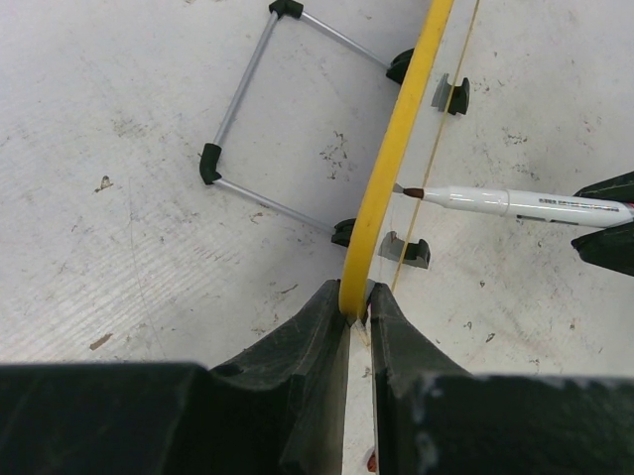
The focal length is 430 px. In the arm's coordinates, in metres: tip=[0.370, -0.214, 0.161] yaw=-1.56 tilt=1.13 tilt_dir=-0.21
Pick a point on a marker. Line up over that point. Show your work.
Marker: pixel (531, 206)
Spot straight below the gripper: (269, 307)
Error right in the image ≈ 0.048 m
Error up in the image ≈ 0.028 m
Image right, in the arm's axes = (cos(yaw), sin(yaw)) = (cos(-1.56), sin(-1.56)) = (0.011, -1.000)
Image up, in the arm's axes = (-sin(yaw), cos(yaw)) = (1.000, 0.011)
Move = error right × image right + error up × image up = 0.048 × (0.011, -1.000) + 0.028 × (1.000, 0.011) = (0.029, -0.048) m
Goal = tip + move = (0.370, -0.214) + (0.029, -0.048) = (0.399, -0.262) m
Distance to move = √(0.029² + (-0.048)²) = 0.056 m
Already lined up (within 0.02 m)? 0.056 ≥ 0.02, so no
